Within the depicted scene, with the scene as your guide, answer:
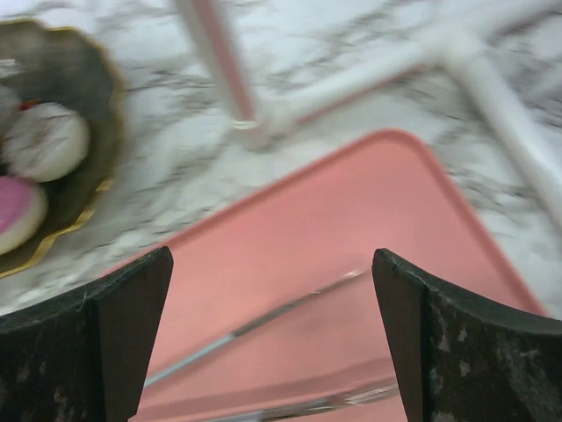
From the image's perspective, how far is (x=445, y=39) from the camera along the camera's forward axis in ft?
0.900

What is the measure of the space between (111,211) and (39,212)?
0.053 metres

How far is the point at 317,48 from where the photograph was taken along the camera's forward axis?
322mm

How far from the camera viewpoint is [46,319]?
0.070 metres

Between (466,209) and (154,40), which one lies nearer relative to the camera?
(466,209)

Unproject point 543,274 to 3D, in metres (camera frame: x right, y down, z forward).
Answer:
(0.190, 0.045, 0.249)

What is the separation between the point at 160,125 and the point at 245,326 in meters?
0.198

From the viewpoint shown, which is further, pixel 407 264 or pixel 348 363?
pixel 348 363

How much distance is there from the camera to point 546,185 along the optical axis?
24.8 centimetres

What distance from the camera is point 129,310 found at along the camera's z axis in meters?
0.106

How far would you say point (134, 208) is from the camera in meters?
0.300

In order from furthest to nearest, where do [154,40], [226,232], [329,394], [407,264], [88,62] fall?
[154,40] > [88,62] > [226,232] > [329,394] > [407,264]

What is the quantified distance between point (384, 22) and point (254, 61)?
128 millimetres

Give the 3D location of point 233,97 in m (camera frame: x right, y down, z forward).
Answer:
(-0.033, -0.076, 0.225)

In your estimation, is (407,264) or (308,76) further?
(308,76)

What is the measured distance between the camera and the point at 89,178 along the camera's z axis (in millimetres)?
288

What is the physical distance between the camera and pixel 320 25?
32.9cm

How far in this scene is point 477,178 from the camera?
0.895 feet

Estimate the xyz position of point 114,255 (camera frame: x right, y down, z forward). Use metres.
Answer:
(-0.144, 0.036, 0.291)

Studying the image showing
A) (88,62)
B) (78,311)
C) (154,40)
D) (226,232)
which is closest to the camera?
(78,311)

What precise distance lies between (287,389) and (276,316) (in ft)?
0.171

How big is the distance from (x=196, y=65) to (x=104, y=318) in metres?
0.299

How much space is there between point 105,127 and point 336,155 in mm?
197
